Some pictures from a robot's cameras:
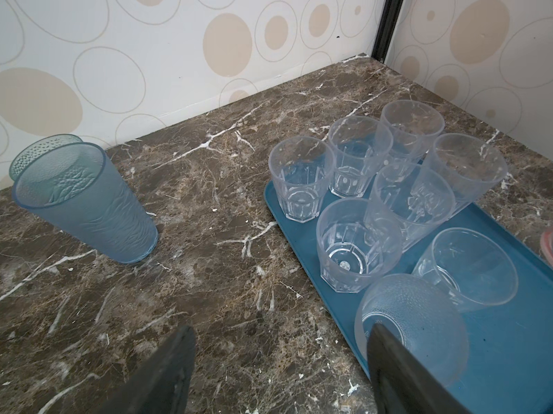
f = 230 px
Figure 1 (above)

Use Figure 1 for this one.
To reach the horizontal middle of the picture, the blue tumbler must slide right.
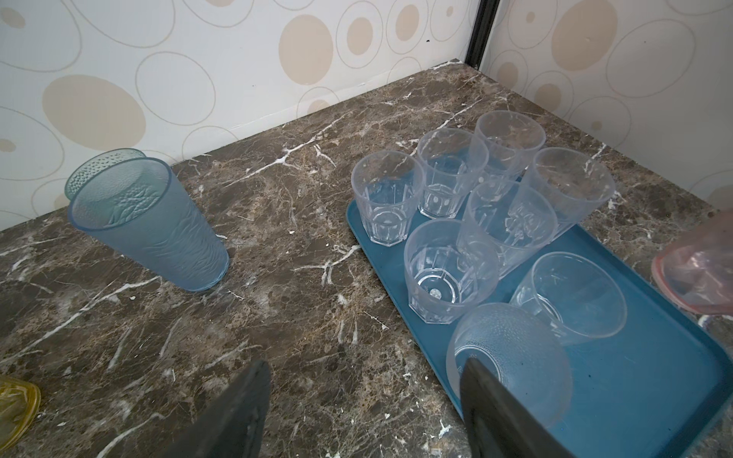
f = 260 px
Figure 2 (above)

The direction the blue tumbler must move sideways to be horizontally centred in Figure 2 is right.
